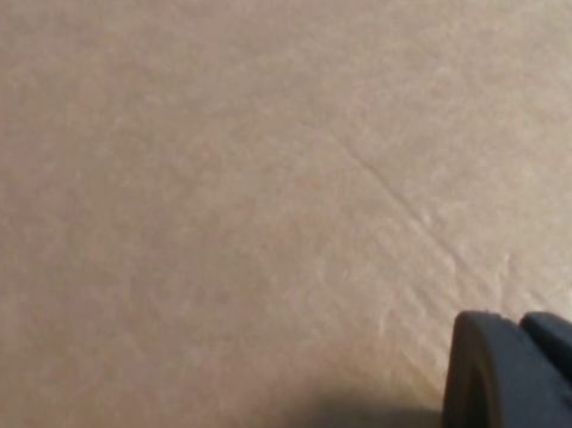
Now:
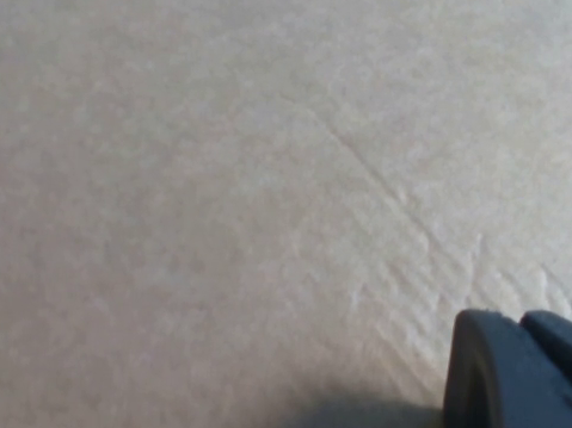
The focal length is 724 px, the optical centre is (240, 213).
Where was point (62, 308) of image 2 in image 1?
[91, 344]
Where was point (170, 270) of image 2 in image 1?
[195, 302]
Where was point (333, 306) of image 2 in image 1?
[360, 334]
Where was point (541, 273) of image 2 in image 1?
[571, 292]
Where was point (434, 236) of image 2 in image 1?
[460, 258]
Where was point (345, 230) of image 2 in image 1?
[370, 255]
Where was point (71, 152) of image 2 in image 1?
[95, 188]
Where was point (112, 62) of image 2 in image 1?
[133, 97]
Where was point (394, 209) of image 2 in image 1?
[418, 232]
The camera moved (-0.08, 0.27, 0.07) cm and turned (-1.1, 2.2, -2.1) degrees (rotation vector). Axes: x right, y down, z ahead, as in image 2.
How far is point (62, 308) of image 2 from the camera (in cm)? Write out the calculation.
Match in image 1: (91, 344)
Lens distortion: small
Corrected for the turn = (91, 344) rotated by (1.1, -2.2, 2.1) degrees = (58, 325)
Shift in y = 325 - 308 = 17 px
Pixels from centre = 325 - 213 = 112 px
Depth = (focal length * move down - pixels from centre * move ahead) / shift = (724 * 0.27 - 112 * 0.07) / 17 = (195.48 - 7.84) / 17 = 187.64 / 17 = 11.0 cm
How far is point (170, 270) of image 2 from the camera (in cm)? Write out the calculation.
Match in image 1: (195, 302)
Lens distortion: small
Corrected for the turn = (195, 302) rotated by (1.1, -2.2, 2.1) degrees = (164, 286)
Shift in y = 286 - 270 = 16 px
Pixels from centre = 286 - 213 = 73 px
Depth = (focal length * move down - pixels from centre * move ahead) / shift = (724 * 0.27 - 73 * 0.07) / 16 = (195.48 - 5.11) / 16 = 190.37 / 16 = 11.9 cm
